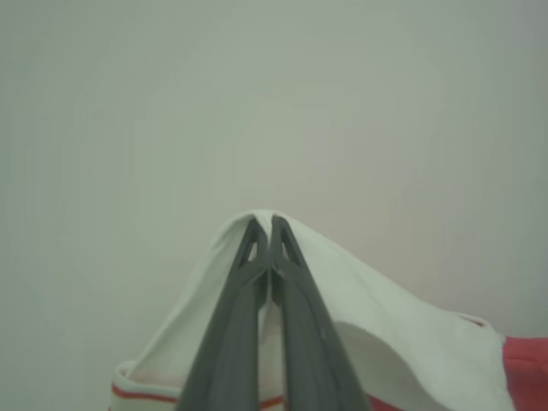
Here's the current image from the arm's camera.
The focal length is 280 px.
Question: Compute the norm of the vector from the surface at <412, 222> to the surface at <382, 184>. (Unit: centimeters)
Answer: Around 6.7 centimeters.

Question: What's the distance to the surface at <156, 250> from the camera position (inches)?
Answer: Close to 10.8 inches.

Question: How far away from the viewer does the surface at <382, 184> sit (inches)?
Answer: 14.1 inches from the camera.

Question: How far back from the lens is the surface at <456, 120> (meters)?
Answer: Its depth is about 0.379 meters.

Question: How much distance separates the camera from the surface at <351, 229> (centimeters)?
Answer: Somewhere near 35.4 centimeters.

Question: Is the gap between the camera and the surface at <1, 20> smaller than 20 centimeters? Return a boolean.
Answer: false

